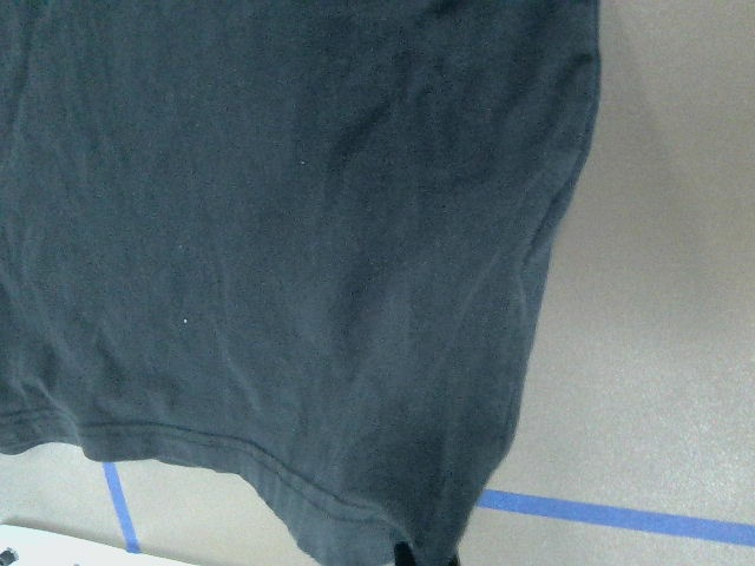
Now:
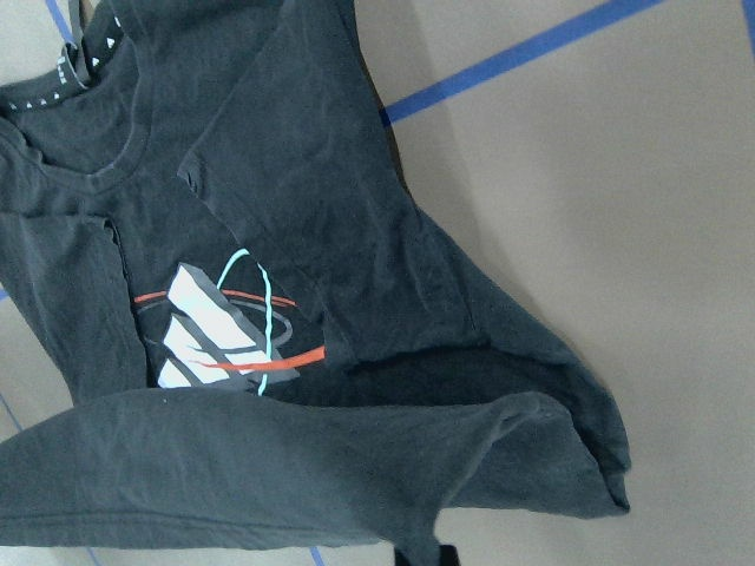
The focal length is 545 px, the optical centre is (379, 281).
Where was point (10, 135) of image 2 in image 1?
out of view
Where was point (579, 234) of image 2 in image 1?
out of view
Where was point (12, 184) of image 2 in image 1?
out of view
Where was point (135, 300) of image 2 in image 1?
out of view
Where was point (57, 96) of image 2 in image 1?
out of view
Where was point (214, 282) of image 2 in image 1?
out of view
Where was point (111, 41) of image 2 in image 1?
out of view
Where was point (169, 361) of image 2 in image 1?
out of view
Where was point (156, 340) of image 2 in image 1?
out of view
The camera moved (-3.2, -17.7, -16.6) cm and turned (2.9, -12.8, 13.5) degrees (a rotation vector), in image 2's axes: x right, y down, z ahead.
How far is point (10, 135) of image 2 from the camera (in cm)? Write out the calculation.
In image 1: out of view, so can't triangulate
Estimated depth: about 46.1 cm
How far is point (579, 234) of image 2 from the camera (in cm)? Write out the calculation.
In image 1: out of view, so can't triangulate
Estimated depth: about 28.8 cm
